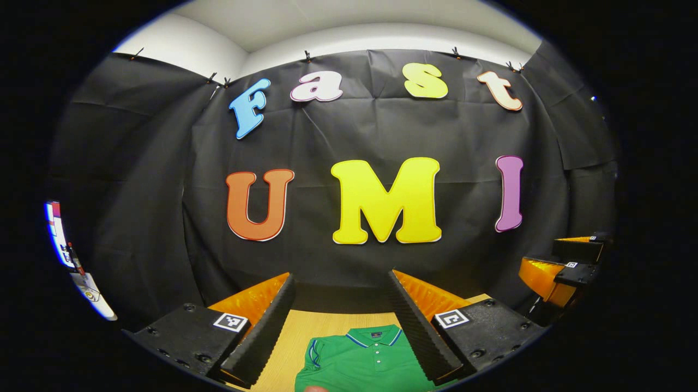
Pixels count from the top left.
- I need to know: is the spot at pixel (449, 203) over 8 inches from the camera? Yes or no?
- yes
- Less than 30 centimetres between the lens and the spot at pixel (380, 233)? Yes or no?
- no
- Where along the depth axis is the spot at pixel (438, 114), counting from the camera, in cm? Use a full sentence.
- The spot at pixel (438, 114) has a depth from the camera of 47.5 centimetres.
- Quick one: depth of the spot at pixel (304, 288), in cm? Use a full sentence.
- Looking through the camera, the spot at pixel (304, 288) is about 48.6 centimetres away.
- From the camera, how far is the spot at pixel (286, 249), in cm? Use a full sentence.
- From the viewpoint of this photo, the spot at pixel (286, 249) is 50.3 centimetres away.
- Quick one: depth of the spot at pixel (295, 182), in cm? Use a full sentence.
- The spot at pixel (295, 182) is at a depth of 51.7 centimetres.
